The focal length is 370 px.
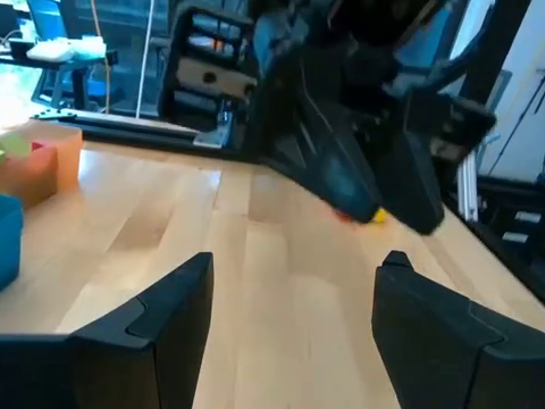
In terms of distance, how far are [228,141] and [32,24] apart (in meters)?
1.945

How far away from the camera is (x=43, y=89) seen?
2.522 meters

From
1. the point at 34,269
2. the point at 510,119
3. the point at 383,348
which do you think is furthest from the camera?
the point at 510,119

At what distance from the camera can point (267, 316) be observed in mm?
321

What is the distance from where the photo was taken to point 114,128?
654 mm

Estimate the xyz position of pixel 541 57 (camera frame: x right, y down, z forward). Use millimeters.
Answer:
(2035, -1120, 2954)

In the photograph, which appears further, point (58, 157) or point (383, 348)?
point (58, 157)

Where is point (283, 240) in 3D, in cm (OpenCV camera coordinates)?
(1.2, 4.2, 43.7)

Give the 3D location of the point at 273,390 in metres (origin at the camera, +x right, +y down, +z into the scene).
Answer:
(0.000, 0.130, 0.256)

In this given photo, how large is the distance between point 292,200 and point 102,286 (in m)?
0.298

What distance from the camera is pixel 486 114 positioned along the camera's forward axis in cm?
20.7

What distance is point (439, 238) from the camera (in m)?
0.516

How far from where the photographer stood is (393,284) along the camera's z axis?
3.40 inches

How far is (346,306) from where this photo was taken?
35.2cm

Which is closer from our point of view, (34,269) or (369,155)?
(369,155)

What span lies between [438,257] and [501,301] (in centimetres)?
8.2

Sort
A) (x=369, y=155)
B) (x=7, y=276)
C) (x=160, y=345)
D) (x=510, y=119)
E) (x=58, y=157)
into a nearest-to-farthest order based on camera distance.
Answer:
1. (x=160, y=345)
2. (x=369, y=155)
3. (x=7, y=276)
4. (x=58, y=157)
5. (x=510, y=119)

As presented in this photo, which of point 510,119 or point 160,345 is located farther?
point 510,119

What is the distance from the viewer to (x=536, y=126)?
10.255 ft

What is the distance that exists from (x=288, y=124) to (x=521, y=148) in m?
3.695

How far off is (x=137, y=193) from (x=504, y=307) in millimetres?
446

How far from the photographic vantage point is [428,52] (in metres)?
3.270

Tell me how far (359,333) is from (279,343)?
74 mm
